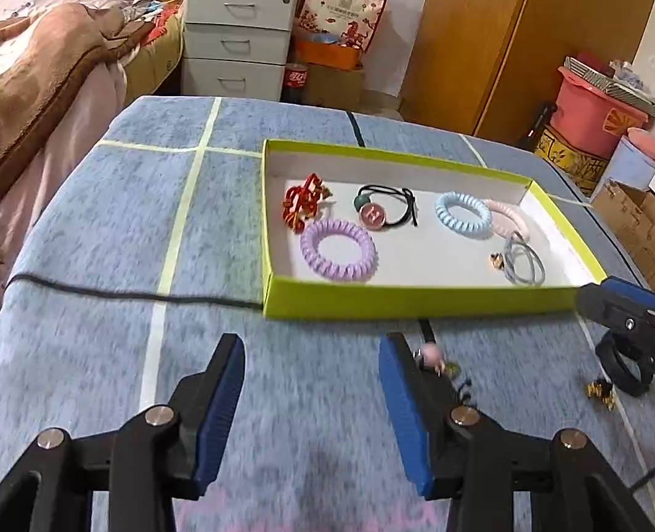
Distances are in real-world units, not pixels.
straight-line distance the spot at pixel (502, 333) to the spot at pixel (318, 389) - 134 millimetres.
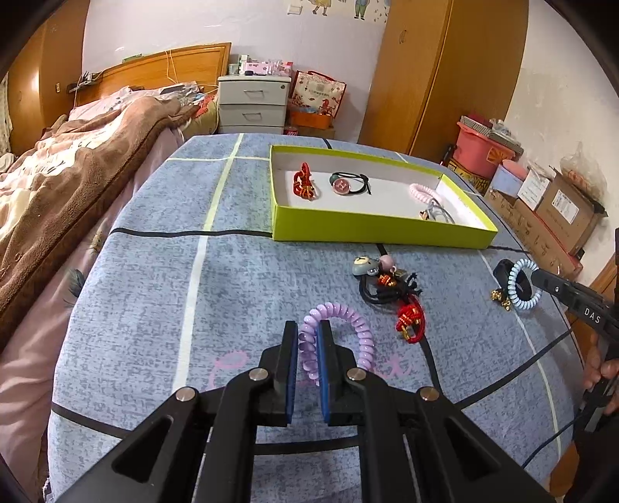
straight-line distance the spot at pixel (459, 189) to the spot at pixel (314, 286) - 289 millimetres.
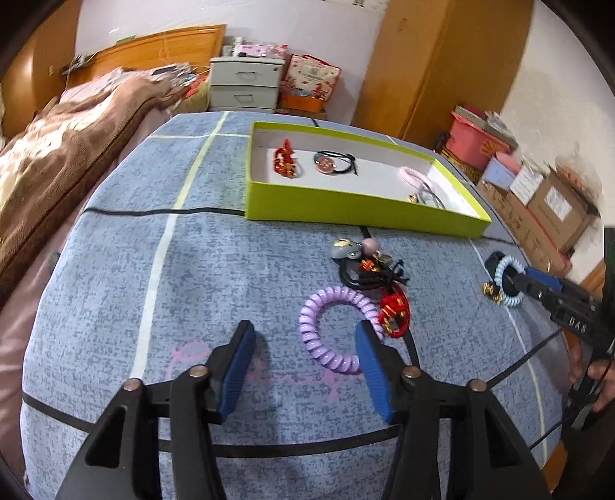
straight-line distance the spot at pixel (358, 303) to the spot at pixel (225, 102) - 1358 millimetres.
